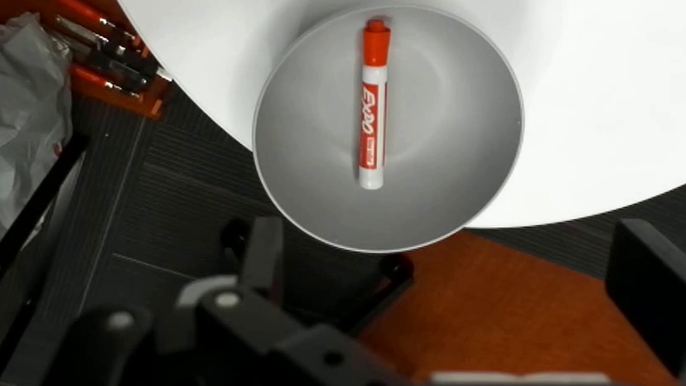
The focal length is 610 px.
camera to the marker at (374, 113) distance pls
Measure in m. Format: JSON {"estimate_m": 0.411}
camera to point (151, 290) distance pls
Measure in m. Format: JSON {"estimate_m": 1.504}
camera to point (381, 378) distance pls
Measure in m. Format: JSON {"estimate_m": 0.088}
